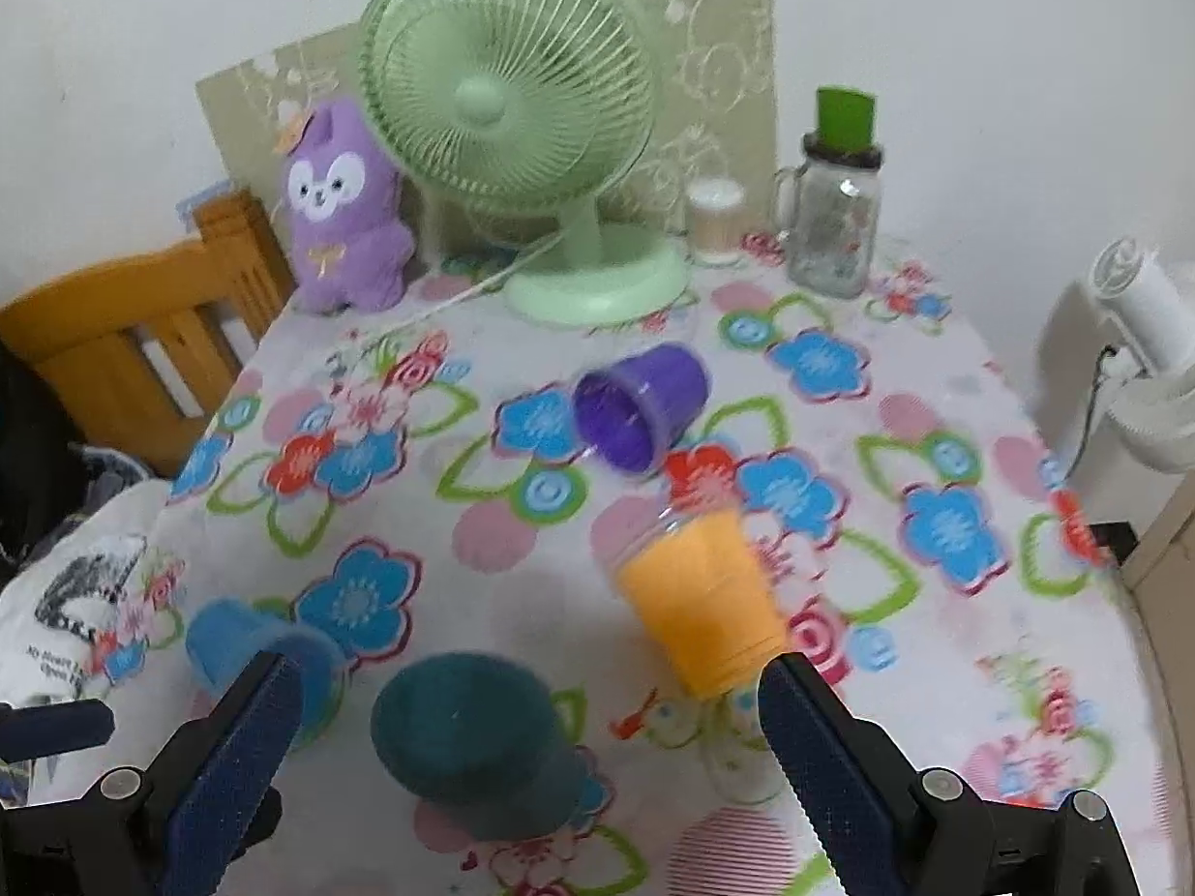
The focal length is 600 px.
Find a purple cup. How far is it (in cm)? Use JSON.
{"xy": [649, 405], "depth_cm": 32.4}
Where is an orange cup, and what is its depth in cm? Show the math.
Position in the image: (692, 581)
Endpoints: (643, 624), (763, 572)
Size in the image = √((763 − 643)² + (624 − 572)²) = 131 px
Physical size ≈ 6.1 cm
Distance = focal length × physical size / size in the image = 600 × 6.1 / 131 = 27.9 cm
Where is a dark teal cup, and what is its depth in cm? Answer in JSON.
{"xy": [466, 729], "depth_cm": 17.8}
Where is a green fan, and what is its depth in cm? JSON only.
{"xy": [504, 65], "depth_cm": 29.4}
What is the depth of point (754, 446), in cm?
37.6
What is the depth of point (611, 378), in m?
0.335
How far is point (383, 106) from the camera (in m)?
0.353
